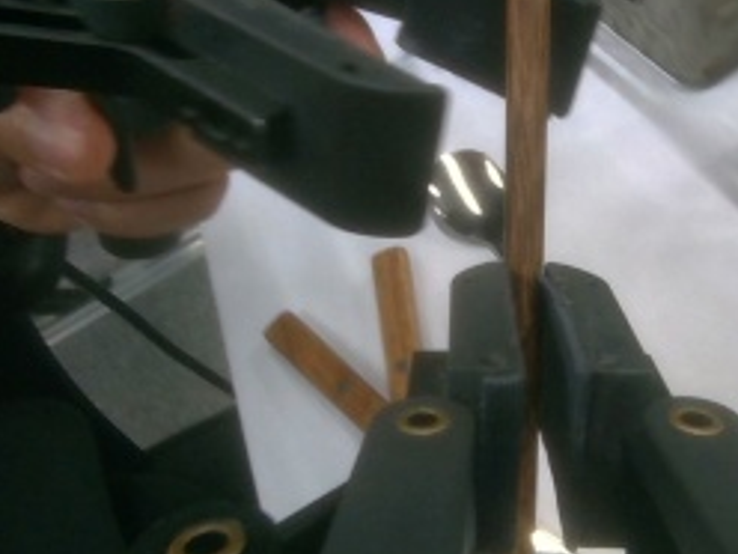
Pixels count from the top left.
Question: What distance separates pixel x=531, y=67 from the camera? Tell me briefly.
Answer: 8.3 centimetres from the camera.

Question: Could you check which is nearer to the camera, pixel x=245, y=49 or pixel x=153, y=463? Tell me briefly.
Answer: Closer: pixel x=245, y=49

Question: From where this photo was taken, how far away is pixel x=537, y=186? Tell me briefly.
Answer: It's 8.4 centimetres away.

